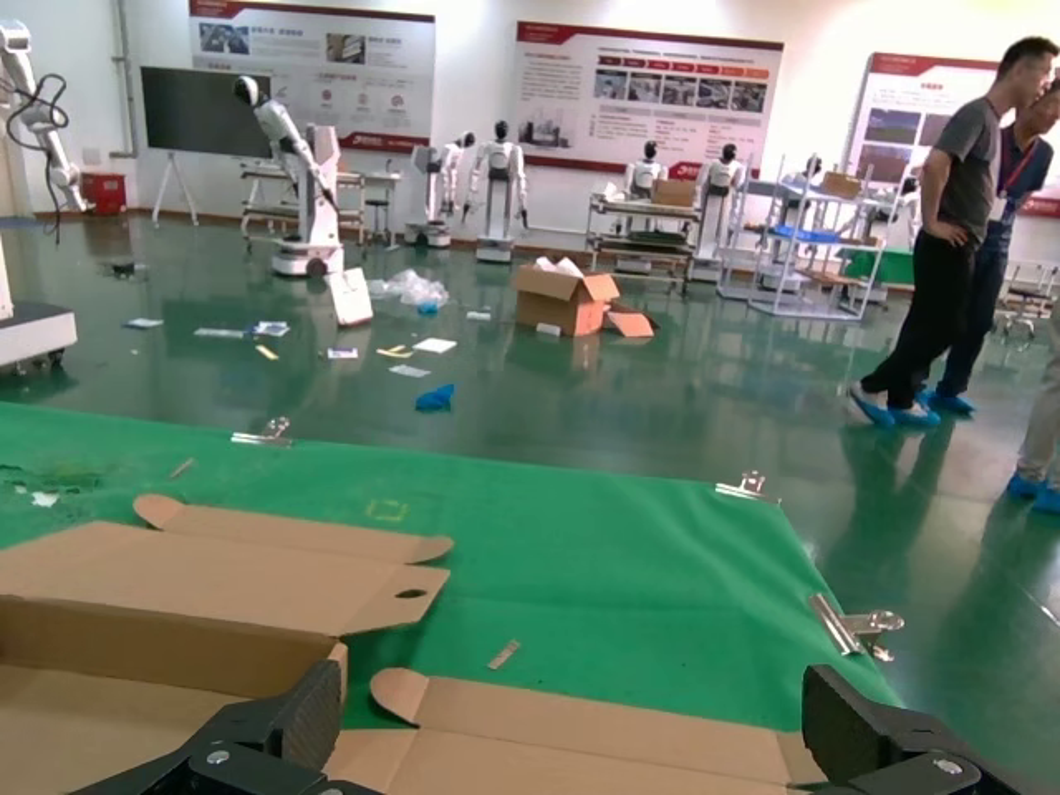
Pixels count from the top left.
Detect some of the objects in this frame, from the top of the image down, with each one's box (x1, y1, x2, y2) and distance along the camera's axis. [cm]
wall poster: [189, 0, 436, 152]; 579.2 cm
humanoid robot: [0, 20, 86, 368]; 271.0 cm
wall poster: [515, 22, 783, 179]; 567.3 cm
wall poster: [846, 53, 1060, 217]; 536.2 cm
black display screen: [141, 66, 270, 157]; 570.9 cm
humanoid robot: [234, 76, 344, 277]; 475.7 cm
humanoid robot: [464, 121, 528, 263]; 585.8 cm
humanoid robot: [404, 132, 475, 248]; 619.2 cm
humanoid robot: [626, 141, 669, 200]; 569.7 cm
humanoid robot: [694, 144, 744, 267]; 561.6 cm
red box: [81, 172, 126, 215]; 590.0 cm
open cardboard box: [513, 265, 619, 336]; 419.4 cm
clear plastic bag: [368, 268, 449, 308]; 492.0 cm
open cardboard box: [0, 497, 450, 795]; 42.5 cm
silver binder clip: [808, 593, 904, 662]; 56.3 cm
open cardboard box: [326, 669, 825, 795]; 41.0 cm

